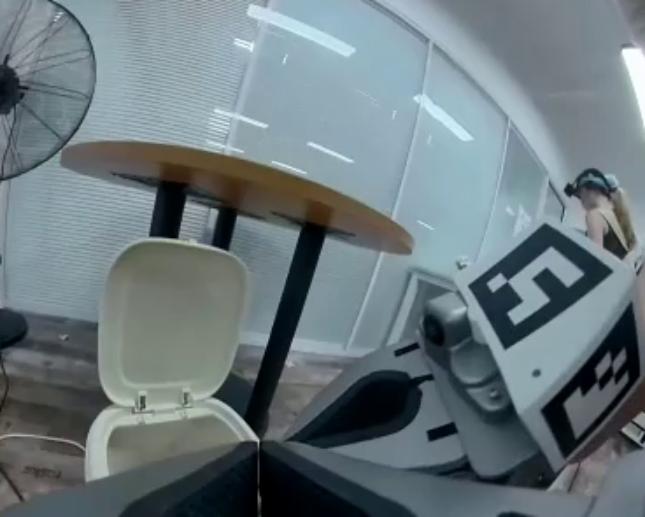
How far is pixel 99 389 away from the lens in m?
0.67

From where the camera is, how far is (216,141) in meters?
1.34

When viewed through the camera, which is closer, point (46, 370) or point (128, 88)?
point (46, 370)

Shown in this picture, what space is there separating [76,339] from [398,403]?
56.02 inches

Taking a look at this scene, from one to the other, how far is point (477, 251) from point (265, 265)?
2.04m

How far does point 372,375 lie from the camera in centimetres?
15.8

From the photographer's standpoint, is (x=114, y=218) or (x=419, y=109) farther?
(x=419, y=109)

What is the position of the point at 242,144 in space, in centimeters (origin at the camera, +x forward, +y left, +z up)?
(141.0, 40.9, 63.9)

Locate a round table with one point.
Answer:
(242, 197)

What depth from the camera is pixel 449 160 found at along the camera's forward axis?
2.15 metres

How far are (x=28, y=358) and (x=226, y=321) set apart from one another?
1111mm

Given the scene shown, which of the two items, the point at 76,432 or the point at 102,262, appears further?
the point at 102,262

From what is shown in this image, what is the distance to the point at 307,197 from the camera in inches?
15.29

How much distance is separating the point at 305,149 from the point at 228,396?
140.2 centimetres

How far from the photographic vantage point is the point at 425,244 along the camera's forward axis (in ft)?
7.02

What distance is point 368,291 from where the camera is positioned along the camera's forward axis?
193.1 centimetres

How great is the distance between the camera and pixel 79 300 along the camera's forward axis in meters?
1.07

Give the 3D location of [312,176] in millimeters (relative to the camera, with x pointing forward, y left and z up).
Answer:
(1627, 48, 495)
